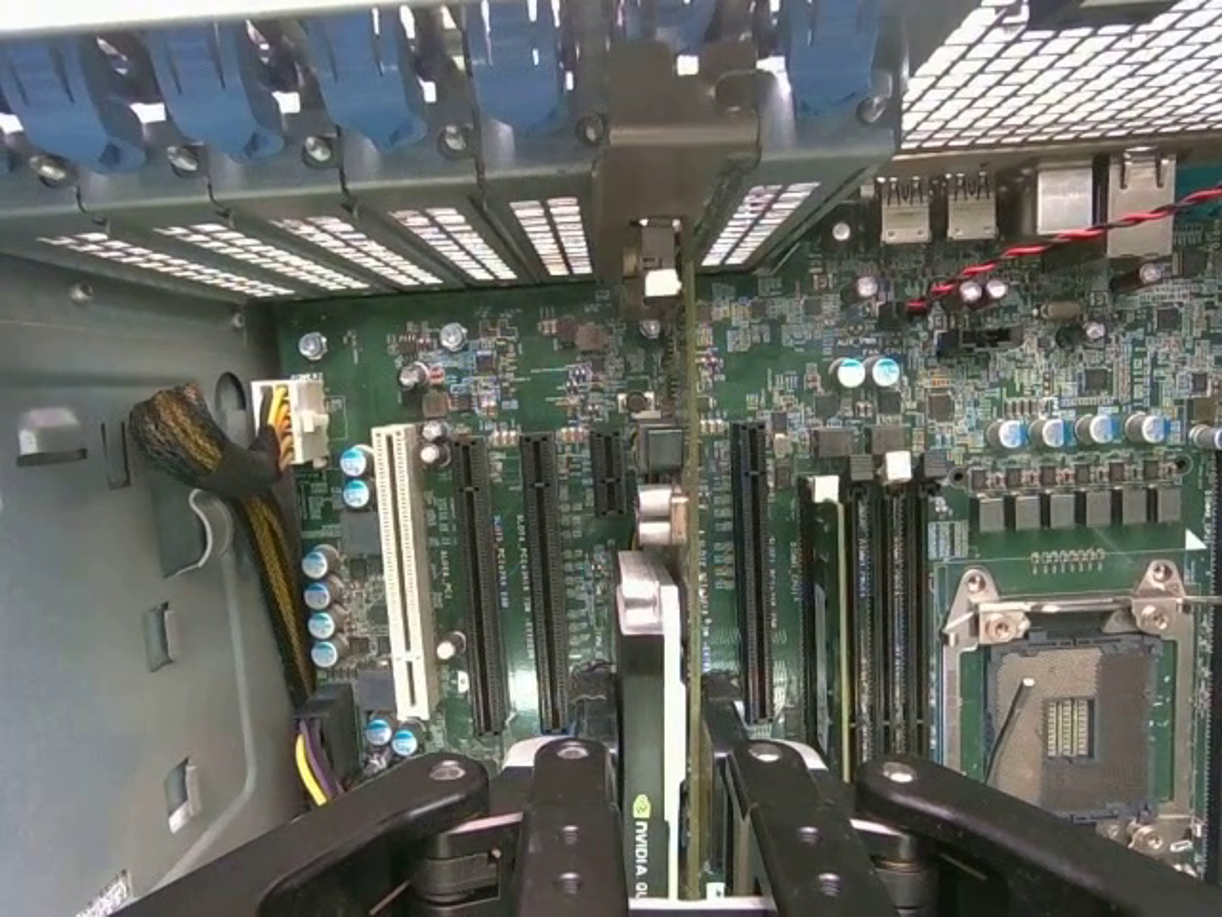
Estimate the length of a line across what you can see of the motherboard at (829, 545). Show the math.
Physical size: about 27.2 cm
Endpoints: (304, 545), (1207, 545)
Apparent size = 1207 - 304 = 903 px
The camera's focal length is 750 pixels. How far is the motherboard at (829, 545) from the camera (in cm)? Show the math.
Depth = focal length * physical size / apparent size = 750 * 27.2 / 903 = 22.6 cm
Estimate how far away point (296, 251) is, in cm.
15.2
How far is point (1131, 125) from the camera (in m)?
0.169
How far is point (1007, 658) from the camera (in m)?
0.226
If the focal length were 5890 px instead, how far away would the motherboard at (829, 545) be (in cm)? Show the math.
Depth = focal length * physical size / apparent size = 5890 * 27.2 / 903 = 177.4 cm
